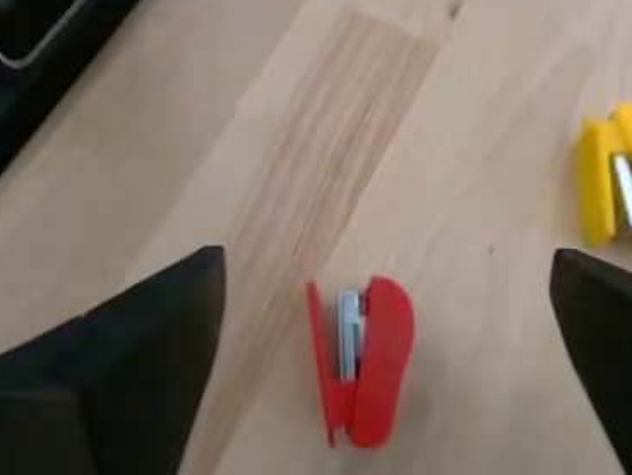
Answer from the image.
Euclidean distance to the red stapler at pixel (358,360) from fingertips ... 34 millimeters
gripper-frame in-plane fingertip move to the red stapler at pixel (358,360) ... 6 millimeters to the left, 31 millimeters down
